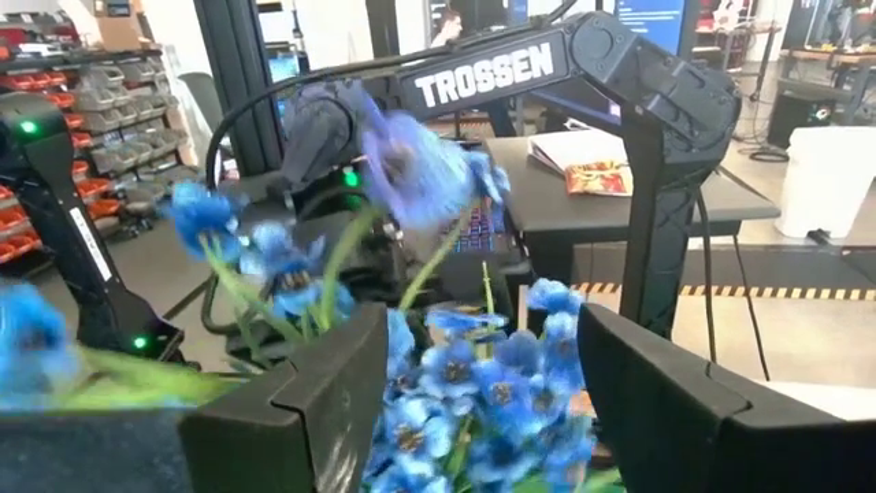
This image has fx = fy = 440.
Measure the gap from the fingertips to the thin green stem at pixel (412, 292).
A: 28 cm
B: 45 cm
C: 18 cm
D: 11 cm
C
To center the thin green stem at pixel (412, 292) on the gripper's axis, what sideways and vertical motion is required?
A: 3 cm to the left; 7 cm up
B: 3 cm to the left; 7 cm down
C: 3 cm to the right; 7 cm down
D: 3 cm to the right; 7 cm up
B
